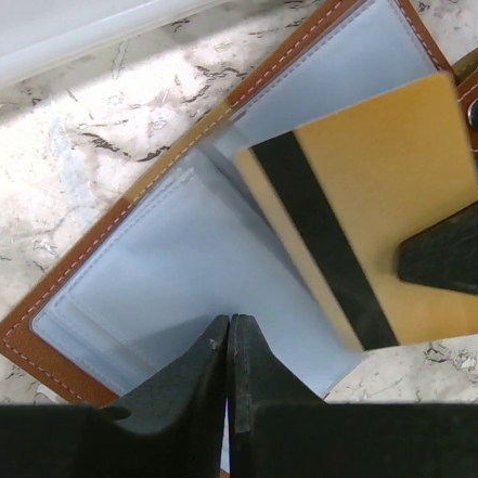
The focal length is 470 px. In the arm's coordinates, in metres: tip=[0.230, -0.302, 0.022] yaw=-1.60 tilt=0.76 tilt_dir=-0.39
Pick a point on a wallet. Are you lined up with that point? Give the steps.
Wallet: pixel (180, 260)
Going straight down, the gripper lands at: (220, 314)
Gap right in the image ≈ -0.015 m
Gap up in the image ≈ 0.021 m
Image right, in the arm's axes = (cos(yaw), sin(yaw)) = (cos(-1.60), sin(-1.60)) = (-0.029, -1.000)
Image up, in the arm's axes = (-sin(yaw), cos(yaw)) = (1.000, -0.029)
Move = gap right × image right + gap up × image up = -0.015 × (-0.029, -1.000) + 0.021 × (1.000, -0.029) = (0.021, 0.014) m
Target = tip + move = (0.230, -0.302) + (0.021, 0.014) = (0.251, -0.288) m
Distance to move = √(0.021² + 0.014²) = 0.025 m
Lined up (within 0.02 m)? 0.025 ≥ 0.02, so no
